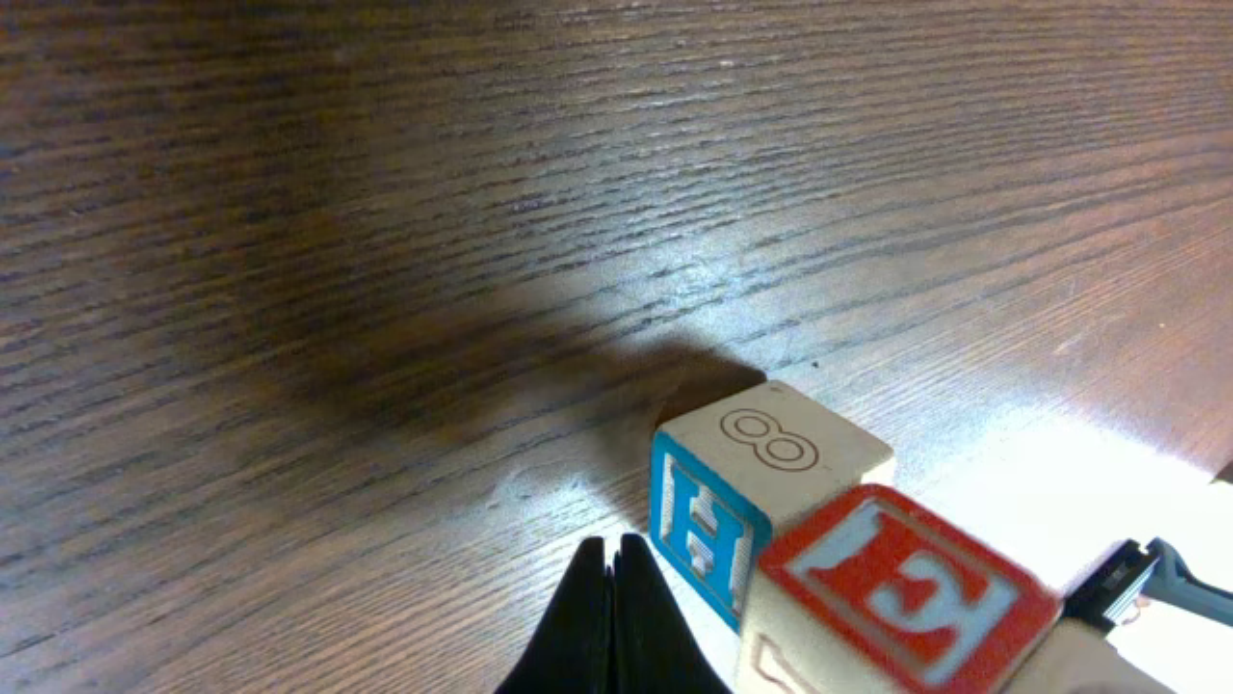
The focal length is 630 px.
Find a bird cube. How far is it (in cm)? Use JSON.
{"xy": [756, 455], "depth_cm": 10.8}
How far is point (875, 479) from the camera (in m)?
0.108
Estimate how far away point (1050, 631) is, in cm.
8.2
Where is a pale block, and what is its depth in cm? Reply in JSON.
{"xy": [1075, 666], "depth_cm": 7.8}
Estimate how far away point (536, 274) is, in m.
0.092
